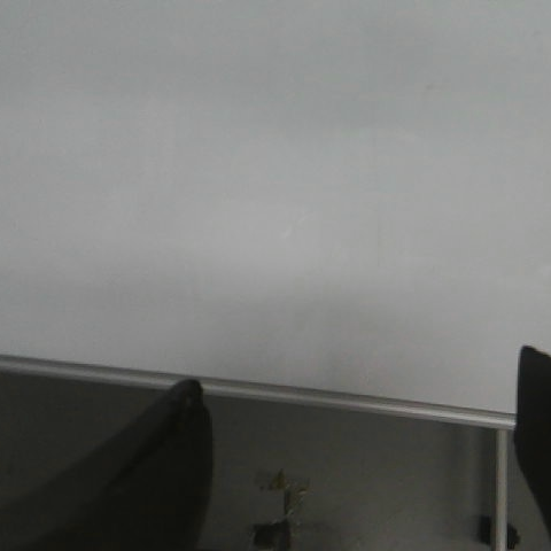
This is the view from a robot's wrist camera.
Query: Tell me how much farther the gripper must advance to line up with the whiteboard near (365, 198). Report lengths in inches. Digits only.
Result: 8.6
